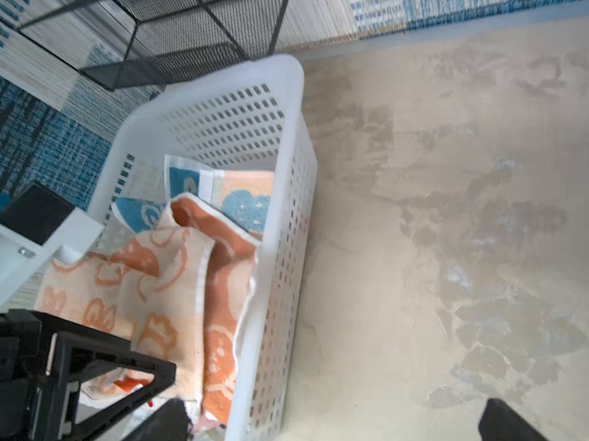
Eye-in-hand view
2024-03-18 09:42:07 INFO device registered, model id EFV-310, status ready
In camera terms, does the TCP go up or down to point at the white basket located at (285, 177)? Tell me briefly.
Shift up, then it points at the white basket located at (285, 177).
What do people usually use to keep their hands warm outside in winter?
Gloves or mittens
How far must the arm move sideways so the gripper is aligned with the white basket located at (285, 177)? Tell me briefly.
That's 3.4 centimetres to the left.
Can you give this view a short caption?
Gripper over patterned towels in a basket
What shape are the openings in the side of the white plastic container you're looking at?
Small elongated slots
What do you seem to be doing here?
I seem to be putting cloths into a container or taking them out.
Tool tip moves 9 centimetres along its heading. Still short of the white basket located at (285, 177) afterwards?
yes
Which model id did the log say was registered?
EFV-310
